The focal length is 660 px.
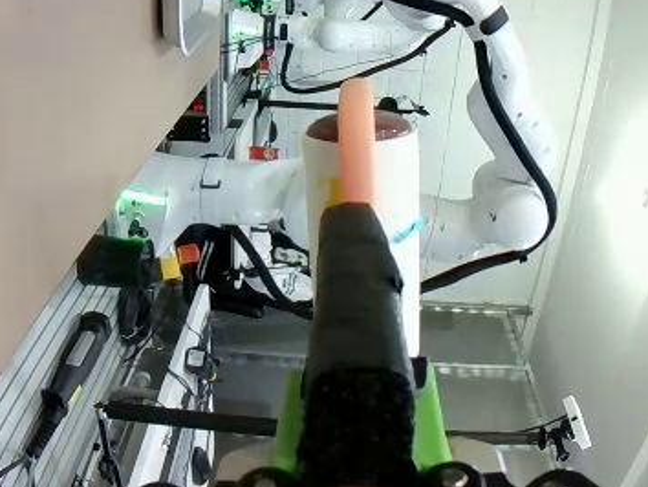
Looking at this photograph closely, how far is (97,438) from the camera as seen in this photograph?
39.64 inches

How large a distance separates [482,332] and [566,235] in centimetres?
92.8

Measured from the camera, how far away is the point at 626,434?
112.84 inches

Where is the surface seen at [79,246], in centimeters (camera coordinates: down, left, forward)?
(0.5, 22.0, 57.2)

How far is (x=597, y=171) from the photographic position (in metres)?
3.632

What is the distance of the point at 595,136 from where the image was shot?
3711 mm

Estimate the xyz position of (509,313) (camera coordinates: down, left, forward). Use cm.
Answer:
(51.9, -133.8, 465.0)

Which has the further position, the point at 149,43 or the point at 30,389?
the point at 30,389

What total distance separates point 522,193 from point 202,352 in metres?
0.816

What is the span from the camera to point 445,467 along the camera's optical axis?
0.110m

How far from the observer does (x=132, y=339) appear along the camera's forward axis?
1.173 m

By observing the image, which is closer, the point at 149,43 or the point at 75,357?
the point at 149,43

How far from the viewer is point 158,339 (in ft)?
4.074

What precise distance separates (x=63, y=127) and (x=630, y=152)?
3266 millimetres

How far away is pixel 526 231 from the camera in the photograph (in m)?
1.046

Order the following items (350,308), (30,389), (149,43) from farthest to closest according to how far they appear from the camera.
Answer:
1. (30,389)
2. (149,43)
3. (350,308)

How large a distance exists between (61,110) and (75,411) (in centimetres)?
57.6

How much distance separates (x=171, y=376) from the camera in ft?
3.920

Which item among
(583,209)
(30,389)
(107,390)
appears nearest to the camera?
(30,389)

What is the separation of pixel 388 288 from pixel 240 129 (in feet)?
7.451

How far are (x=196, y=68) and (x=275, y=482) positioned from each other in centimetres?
94.1

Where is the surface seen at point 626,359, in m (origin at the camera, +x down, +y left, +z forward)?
(0.590, -1.484, 3.004)

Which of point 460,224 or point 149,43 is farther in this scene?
point 460,224
